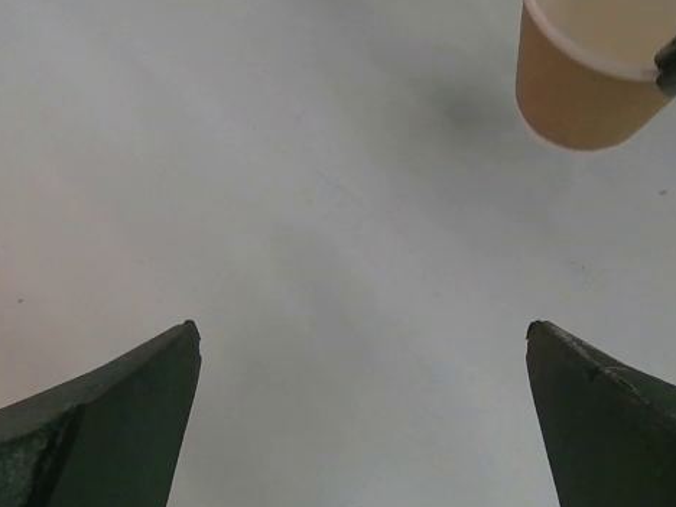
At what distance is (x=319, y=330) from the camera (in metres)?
0.314

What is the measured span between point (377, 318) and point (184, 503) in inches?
5.55

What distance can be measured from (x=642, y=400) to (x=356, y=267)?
0.236 m

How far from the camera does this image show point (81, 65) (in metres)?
0.381

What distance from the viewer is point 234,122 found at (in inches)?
14.05

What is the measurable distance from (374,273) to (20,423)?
0.244 meters

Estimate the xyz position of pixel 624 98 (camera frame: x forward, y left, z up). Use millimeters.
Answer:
(204, -106, 57)

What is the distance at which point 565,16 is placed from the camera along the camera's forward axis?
26.0cm

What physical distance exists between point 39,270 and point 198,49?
6.69 inches

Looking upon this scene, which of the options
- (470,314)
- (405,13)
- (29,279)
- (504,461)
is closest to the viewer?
(504,461)

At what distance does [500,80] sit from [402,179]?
90 mm

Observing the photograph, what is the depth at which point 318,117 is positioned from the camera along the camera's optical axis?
13.87 inches

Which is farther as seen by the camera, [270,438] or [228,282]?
[228,282]

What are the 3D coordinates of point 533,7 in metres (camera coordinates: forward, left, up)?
(0.205, -0.072, 0.090)

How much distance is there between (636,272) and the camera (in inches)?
12.02

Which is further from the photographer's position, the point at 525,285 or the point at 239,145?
the point at 239,145

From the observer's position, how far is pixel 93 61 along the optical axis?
1.250ft

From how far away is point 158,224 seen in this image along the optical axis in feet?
1.121

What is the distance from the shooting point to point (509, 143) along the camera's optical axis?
335 mm

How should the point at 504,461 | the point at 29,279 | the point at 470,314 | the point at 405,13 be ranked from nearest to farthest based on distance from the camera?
the point at 504,461
the point at 470,314
the point at 29,279
the point at 405,13

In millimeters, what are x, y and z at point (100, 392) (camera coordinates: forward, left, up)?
(100, 41, -24)

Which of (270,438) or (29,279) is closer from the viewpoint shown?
(270,438)

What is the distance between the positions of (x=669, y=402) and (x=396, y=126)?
277 millimetres
